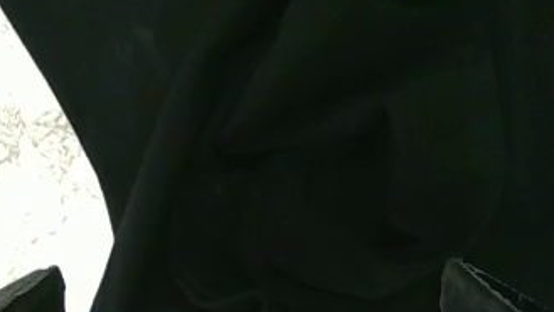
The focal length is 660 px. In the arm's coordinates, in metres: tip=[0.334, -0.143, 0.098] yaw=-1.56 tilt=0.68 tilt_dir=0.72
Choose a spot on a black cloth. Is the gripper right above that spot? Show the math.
Black cloth: pixel (354, 37)
Spot straight below the gripper: (355, 186)
Gap right in the image: about 0.010 m
Gap up in the image: about 0.050 m
Image right, in the arm's axes = (cos(yaw), sin(yaw)) = (cos(-1.56), sin(-1.56)) = (0.011, -1.000)
Image up, in the arm's axes = (-sin(yaw), cos(yaw)) = (1.000, 0.011)
Move = gap right * image right + gap up * image up = 0.010 * (0.011, -1.000) + 0.050 * (1.000, 0.011) = (0.050, -0.009) m
Goal = tip + move = (0.334, -0.143) + (0.050, -0.009) = (0.384, -0.152) m
Distance to move = sqrt(0.050^2 + (-0.009)^2) = 0.051 m
Lined up (within 0.02 m)? 0.051 >= 0.02, so no
